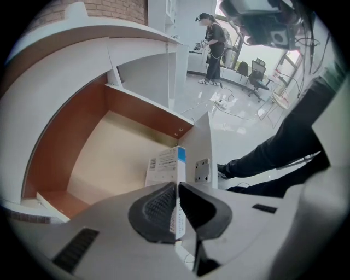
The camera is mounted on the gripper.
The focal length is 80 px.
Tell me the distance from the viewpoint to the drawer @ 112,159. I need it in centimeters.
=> 18.5 cm
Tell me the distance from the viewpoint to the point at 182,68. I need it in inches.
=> 43.9 in
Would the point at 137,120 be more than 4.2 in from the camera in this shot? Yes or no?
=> Yes
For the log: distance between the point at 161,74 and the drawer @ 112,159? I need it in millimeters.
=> 679 mm
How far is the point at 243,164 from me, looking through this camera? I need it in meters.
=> 0.375 m
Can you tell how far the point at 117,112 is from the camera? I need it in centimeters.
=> 22.6 cm
